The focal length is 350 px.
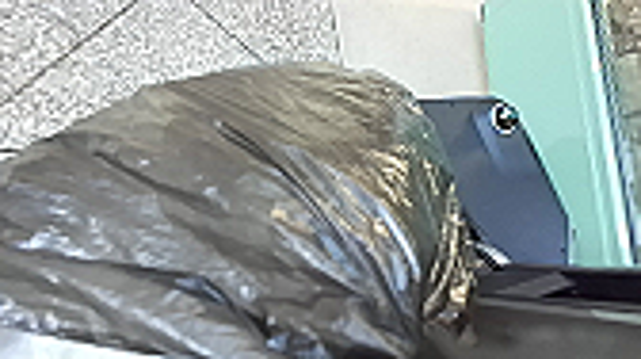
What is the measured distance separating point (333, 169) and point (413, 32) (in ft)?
3.268

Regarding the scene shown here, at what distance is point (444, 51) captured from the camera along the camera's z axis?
1.024 metres

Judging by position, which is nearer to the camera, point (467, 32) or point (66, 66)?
point (66, 66)

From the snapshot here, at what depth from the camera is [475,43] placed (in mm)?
1065

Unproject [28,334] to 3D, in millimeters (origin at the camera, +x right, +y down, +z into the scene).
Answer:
(-110, 59, 131)

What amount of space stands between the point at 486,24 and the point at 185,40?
2.809 feet

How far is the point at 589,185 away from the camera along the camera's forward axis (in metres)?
0.687

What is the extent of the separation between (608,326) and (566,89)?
76.8 cm

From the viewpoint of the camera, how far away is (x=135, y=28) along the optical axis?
0.757 meters

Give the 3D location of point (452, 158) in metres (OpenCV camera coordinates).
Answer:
(0.214, -0.034, 0.562)

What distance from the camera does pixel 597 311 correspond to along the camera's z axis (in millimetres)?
196

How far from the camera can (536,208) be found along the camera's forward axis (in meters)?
0.577

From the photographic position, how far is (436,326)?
135 mm

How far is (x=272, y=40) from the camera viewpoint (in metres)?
0.851

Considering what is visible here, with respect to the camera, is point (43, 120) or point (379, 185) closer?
point (379, 185)

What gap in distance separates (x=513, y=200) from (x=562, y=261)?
4.80 inches

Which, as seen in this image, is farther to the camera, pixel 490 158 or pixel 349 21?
pixel 349 21
